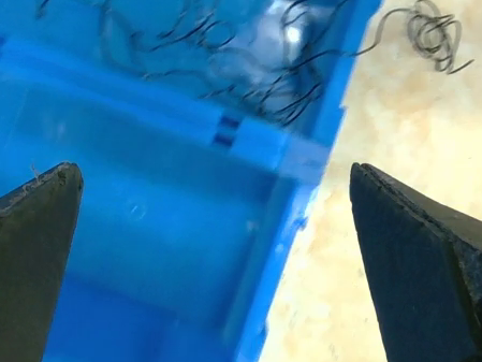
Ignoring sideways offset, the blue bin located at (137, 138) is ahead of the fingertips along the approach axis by 0.135 metres.
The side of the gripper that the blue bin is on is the left.
